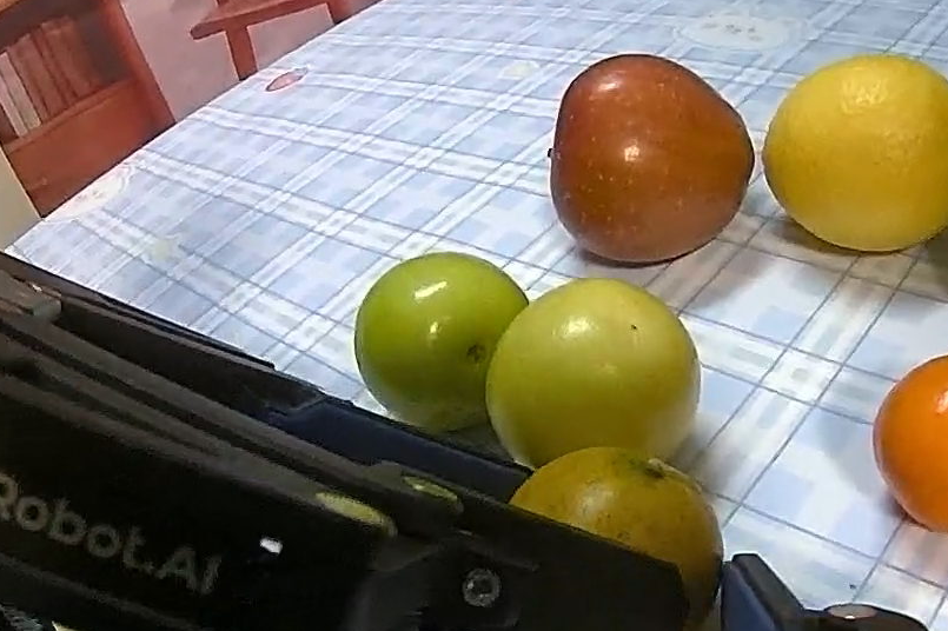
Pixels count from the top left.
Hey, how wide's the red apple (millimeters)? About 57 mm.
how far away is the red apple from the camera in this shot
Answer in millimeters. About 238 mm.
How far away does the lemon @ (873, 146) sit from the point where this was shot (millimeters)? About 218 mm.
